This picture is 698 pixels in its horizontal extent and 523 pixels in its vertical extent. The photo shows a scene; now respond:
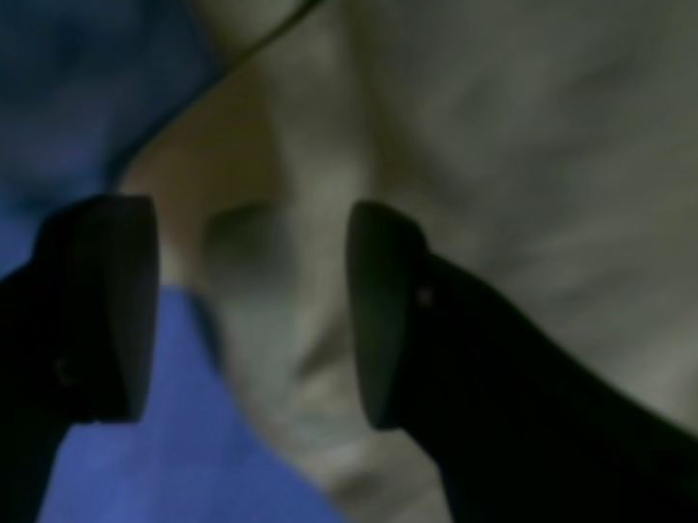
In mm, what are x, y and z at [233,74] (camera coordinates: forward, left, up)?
(151, 34, 54)

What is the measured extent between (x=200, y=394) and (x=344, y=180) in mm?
81

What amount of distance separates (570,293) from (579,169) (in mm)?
33

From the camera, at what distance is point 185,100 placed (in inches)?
6.09

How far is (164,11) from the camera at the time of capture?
152mm

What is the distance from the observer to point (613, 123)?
15.0 centimetres

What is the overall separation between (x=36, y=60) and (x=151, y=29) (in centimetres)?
4.0

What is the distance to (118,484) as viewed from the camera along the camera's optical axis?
0.17 meters

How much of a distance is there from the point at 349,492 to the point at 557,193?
10.5 cm

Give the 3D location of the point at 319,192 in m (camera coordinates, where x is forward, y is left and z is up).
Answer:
(0.155, 0.009, 0.020)

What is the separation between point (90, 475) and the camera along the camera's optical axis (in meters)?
0.17

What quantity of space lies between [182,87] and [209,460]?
11.8 cm

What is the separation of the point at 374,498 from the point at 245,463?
0.135ft

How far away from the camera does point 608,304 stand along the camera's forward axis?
15.6cm

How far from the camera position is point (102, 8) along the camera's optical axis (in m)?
0.15

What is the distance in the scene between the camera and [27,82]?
155 mm

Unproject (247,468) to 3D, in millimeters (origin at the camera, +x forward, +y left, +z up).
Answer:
(168, 33, -67)

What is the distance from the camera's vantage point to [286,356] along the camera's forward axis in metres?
0.16
